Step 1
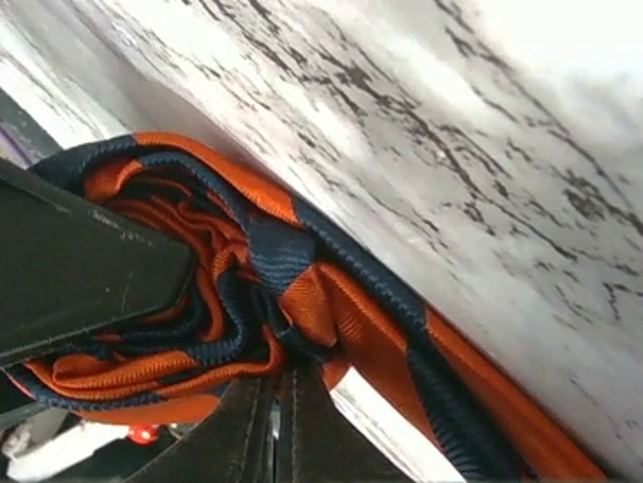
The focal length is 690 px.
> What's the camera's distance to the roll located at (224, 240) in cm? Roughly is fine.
13 cm
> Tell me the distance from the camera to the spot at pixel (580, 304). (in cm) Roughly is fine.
7 cm
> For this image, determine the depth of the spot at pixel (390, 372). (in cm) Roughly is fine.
12 cm
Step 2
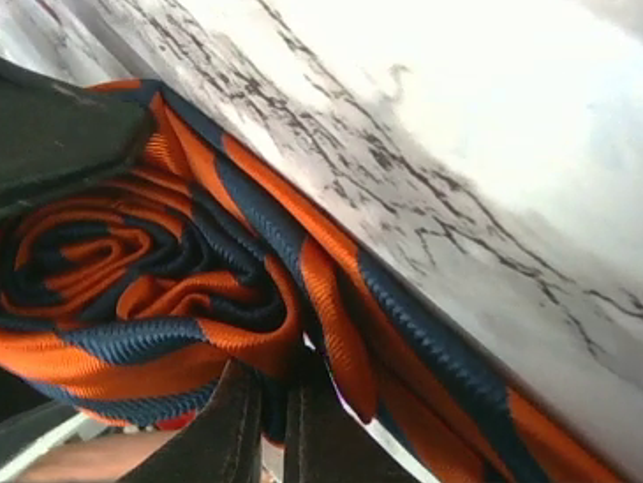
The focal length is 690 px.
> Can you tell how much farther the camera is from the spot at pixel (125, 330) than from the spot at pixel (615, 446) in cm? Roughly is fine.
5 cm
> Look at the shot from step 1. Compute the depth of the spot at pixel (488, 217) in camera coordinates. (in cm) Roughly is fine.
7 cm
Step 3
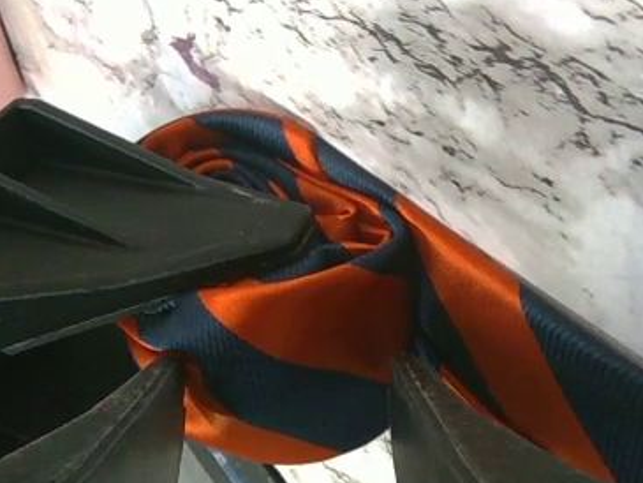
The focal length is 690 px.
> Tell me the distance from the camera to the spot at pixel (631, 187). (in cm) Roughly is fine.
10 cm
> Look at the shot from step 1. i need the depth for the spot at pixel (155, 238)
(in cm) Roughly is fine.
12 cm
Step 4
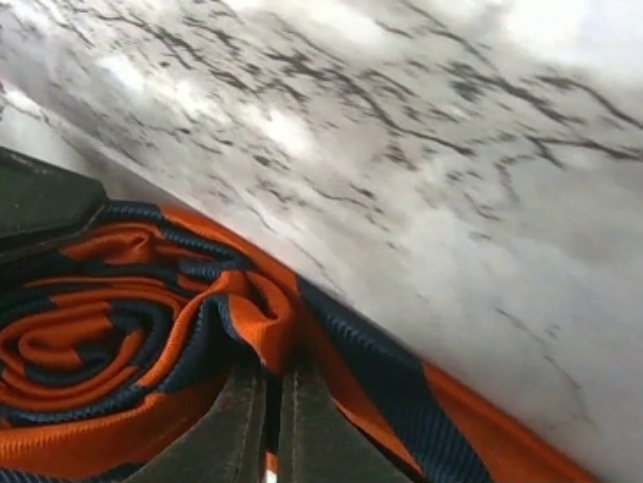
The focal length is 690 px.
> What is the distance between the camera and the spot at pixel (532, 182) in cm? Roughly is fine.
8 cm
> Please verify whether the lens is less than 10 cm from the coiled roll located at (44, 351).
No
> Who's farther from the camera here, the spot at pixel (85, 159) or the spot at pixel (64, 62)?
The spot at pixel (85, 159)
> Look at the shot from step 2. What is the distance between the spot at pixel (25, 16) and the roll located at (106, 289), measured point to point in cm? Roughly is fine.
13 cm
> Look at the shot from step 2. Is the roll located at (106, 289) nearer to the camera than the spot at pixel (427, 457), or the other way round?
The spot at pixel (427, 457)
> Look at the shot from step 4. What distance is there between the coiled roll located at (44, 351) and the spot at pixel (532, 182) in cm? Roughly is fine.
10 cm
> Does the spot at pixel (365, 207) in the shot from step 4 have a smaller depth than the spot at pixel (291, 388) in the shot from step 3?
Yes
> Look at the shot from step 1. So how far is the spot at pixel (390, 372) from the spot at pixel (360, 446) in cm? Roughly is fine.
3 cm
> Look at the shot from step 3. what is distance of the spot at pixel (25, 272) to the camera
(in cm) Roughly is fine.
15 cm
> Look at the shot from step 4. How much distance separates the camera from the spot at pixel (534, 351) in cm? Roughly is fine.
10 cm
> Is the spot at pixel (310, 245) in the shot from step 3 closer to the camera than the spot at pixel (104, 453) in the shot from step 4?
No
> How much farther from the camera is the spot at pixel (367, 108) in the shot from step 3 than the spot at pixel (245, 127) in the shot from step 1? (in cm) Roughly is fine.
3 cm
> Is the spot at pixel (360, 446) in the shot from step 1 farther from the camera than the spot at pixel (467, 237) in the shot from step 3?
No
